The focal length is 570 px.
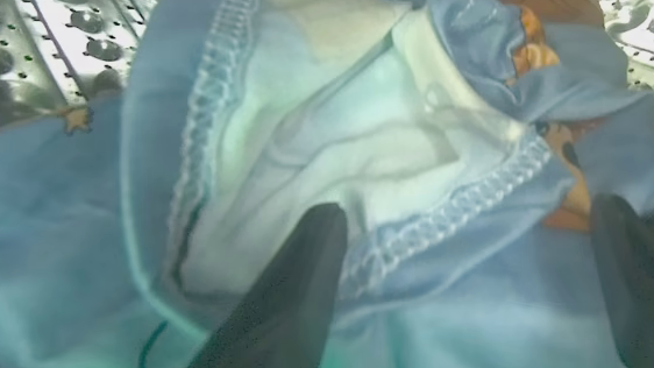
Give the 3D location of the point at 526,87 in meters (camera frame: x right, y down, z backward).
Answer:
(0.042, -0.020, -0.115)

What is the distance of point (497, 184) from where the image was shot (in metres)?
0.102

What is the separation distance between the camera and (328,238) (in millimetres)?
93

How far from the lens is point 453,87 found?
0.114m

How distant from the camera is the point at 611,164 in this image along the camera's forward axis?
103mm

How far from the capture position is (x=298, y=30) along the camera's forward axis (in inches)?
4.89

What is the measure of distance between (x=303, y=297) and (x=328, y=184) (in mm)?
31

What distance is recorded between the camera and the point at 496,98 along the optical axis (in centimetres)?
11.3

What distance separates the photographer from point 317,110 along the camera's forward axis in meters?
0.118

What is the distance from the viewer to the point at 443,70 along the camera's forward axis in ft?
0.379

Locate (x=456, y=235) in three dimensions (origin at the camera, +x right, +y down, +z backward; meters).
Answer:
(0.024, 0.010, -0.102)

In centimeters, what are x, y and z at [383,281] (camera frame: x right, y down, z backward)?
(1.0, 1.7, -10.0)

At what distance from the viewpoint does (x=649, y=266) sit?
0.074 metres
